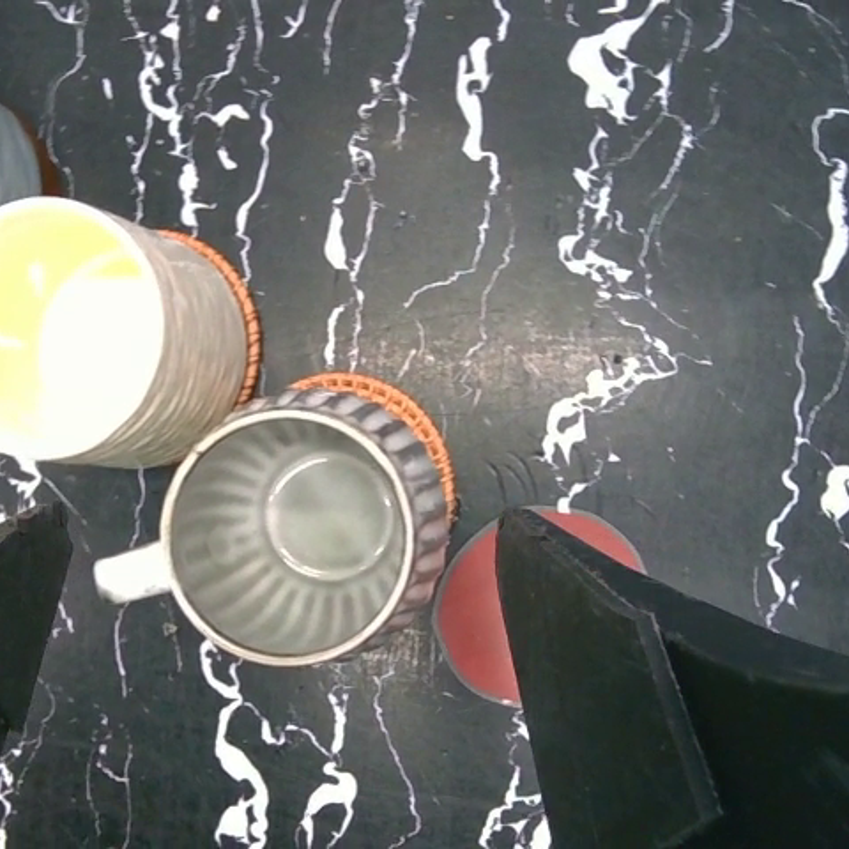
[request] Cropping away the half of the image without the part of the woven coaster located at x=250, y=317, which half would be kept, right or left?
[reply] left
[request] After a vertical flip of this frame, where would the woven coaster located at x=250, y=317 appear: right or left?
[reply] left
